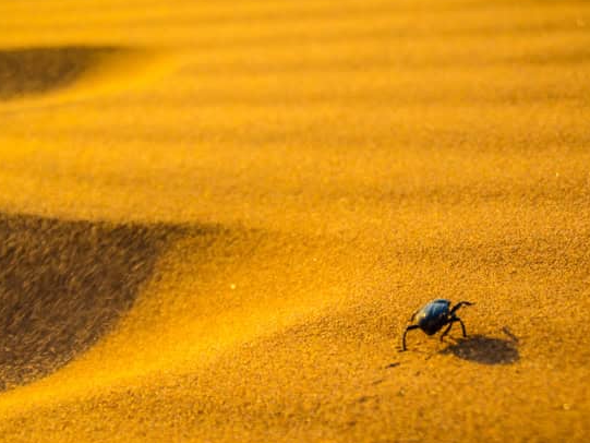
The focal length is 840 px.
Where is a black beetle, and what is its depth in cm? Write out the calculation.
Pixel: (436, 319)
Edge pixels: (402, 332), (473, 304)
Apparent size = sqrt((473 - 402)^2 + (332 - 304)^2) = 76 px
True size: about 2.2 cm
Depth = focal length * true size / apparent size = 840 * 2.2 / 76 = 24.3 cm
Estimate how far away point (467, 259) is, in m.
0.28
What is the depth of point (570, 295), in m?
0.26
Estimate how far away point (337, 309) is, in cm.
26.6
